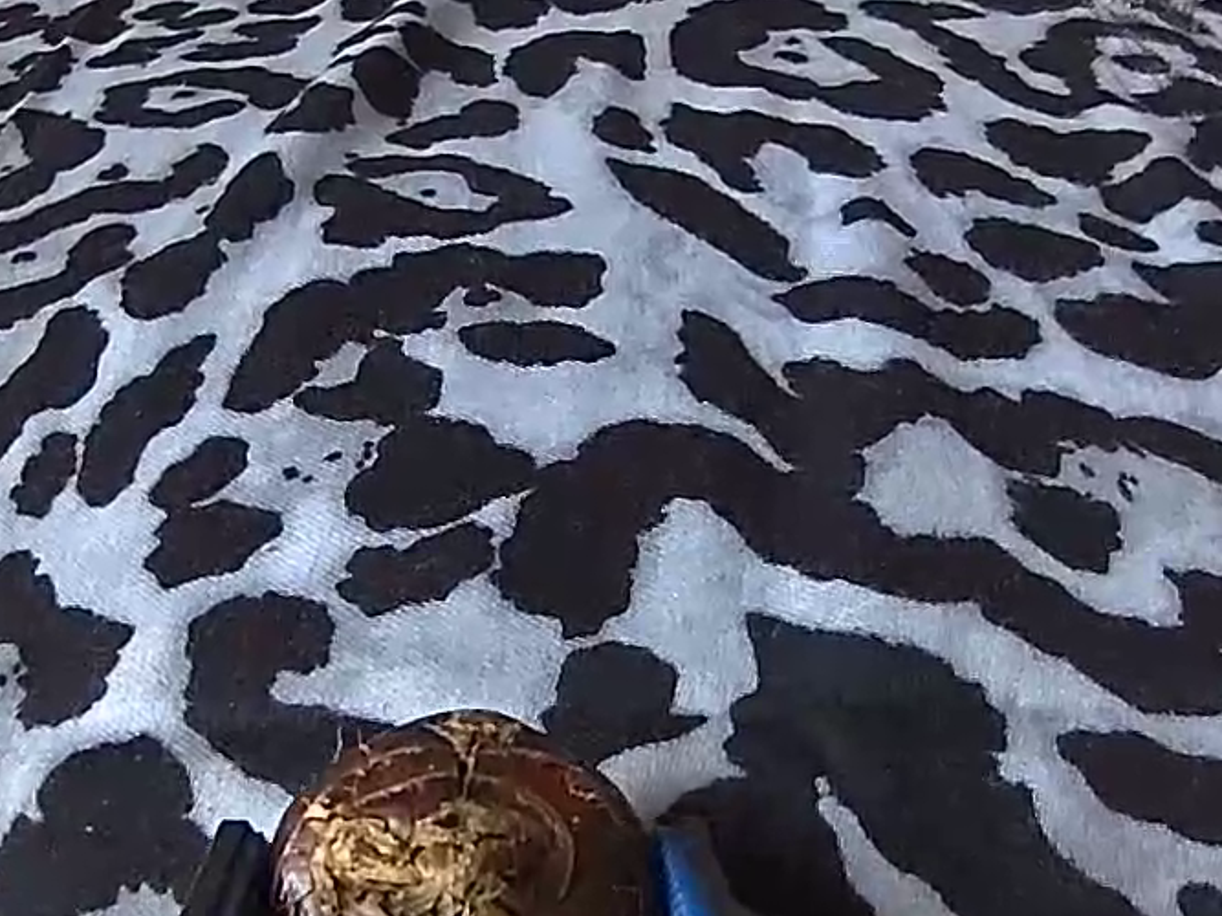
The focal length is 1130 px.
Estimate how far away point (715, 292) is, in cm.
20.1
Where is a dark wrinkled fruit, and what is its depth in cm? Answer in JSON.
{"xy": [464, 885], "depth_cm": 10.4}
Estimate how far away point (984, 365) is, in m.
0.181
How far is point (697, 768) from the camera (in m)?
0.142
